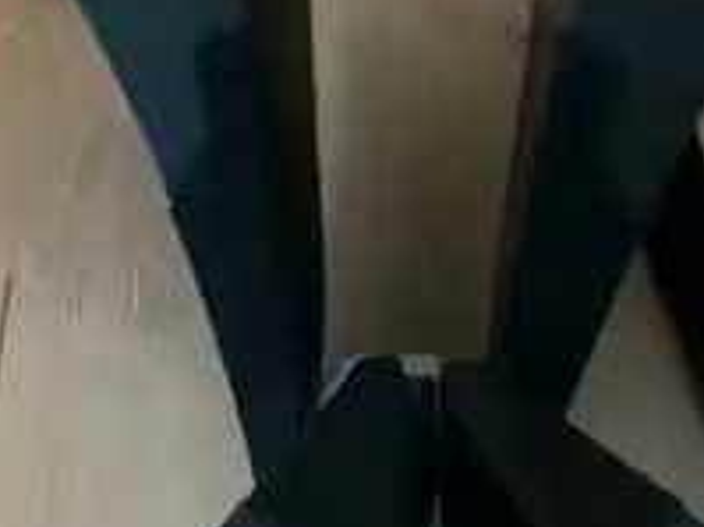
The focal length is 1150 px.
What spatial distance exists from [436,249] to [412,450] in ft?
0.170

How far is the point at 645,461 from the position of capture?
0.415 feet

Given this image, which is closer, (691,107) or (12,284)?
(691,107)

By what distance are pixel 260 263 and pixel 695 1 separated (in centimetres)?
4.5

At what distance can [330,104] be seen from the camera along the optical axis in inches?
5.58

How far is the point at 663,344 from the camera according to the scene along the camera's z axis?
0.429 feet

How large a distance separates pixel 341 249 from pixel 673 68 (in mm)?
52

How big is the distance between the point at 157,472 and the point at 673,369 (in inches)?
2.30

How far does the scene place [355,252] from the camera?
13.5cm

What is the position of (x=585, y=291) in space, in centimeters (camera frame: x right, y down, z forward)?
(2.1, 0.2, 10.5)

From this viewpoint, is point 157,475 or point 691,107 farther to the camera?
point 157,475

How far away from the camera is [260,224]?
0.346 feet

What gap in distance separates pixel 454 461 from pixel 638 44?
3.7 cm

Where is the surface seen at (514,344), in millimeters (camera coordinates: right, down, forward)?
(15, 7, 108)

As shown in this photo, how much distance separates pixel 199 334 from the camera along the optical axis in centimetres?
13.2

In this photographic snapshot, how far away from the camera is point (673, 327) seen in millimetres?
131

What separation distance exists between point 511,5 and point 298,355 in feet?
0.196

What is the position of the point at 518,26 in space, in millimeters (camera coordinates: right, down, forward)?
(21, -30, 145)

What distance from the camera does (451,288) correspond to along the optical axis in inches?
5.26

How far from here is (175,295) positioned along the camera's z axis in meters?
0.133

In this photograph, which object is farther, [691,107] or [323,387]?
[323,387]
